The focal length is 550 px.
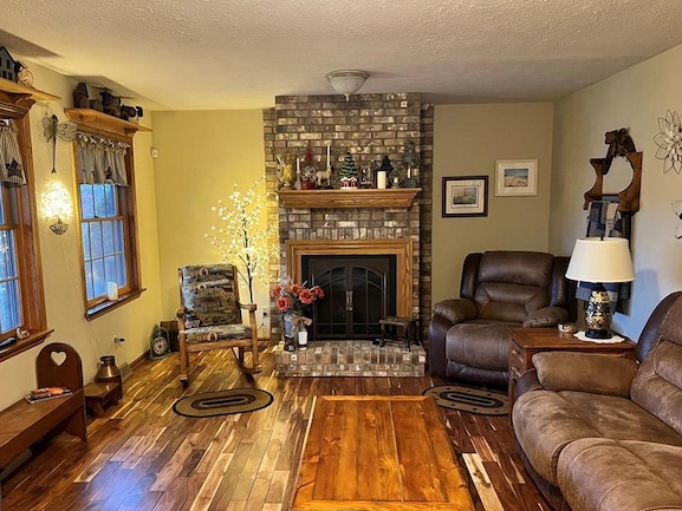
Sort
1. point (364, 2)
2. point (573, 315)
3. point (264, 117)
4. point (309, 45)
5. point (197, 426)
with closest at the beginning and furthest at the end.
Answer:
point (364, 2)
point (309, 45)
point (197, 426)
point (573, 315)
point (264, 117)

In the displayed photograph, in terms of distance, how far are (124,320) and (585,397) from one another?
3.75 m

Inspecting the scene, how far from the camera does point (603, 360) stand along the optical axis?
3.09 m

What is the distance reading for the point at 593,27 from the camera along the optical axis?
9.41 ft

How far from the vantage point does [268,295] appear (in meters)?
5.73

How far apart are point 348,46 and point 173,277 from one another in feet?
11.5

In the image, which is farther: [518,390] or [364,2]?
[518,390]

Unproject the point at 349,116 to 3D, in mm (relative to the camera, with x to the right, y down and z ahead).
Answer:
(75, -1271, 5003)

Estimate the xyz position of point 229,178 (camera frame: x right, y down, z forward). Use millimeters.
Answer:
(-1144, -790, 5625)

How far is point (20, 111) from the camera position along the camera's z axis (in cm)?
331

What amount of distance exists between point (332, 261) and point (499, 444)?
232cm

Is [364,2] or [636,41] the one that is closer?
[364,2]

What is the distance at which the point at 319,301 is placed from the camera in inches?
204

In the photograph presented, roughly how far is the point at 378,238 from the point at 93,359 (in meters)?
2.62

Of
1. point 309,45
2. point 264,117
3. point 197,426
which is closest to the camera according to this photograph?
point 309,45

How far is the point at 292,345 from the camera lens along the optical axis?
189 inches

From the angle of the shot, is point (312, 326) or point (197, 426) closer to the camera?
point (197, 426)

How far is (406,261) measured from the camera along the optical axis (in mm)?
5093

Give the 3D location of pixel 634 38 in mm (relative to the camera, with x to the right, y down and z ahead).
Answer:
(1640, -1217, 3099)

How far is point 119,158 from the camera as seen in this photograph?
4.76m

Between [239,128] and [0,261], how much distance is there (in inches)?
111

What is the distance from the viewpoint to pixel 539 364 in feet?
10.2

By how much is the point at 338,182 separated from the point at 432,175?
1.05 meters
